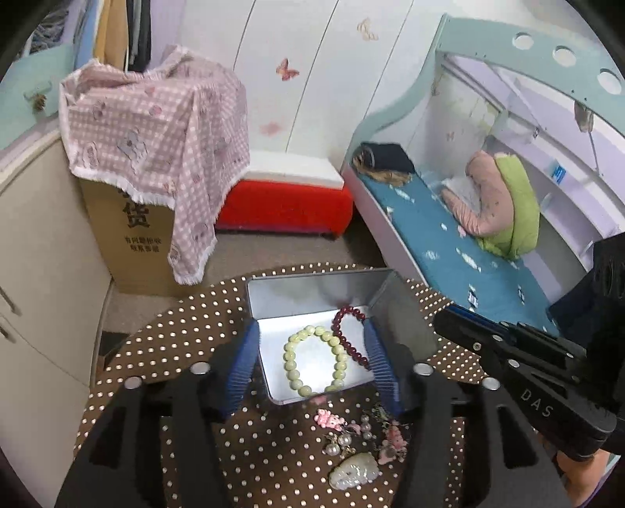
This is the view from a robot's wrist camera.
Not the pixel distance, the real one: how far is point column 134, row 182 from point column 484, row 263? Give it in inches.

59.5

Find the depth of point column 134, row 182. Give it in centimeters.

47.5

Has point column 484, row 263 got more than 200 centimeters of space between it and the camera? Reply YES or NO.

NO

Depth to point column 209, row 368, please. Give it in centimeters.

7.3

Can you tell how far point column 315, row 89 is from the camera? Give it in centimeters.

109.2

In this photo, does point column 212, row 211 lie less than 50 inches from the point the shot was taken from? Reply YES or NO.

YES

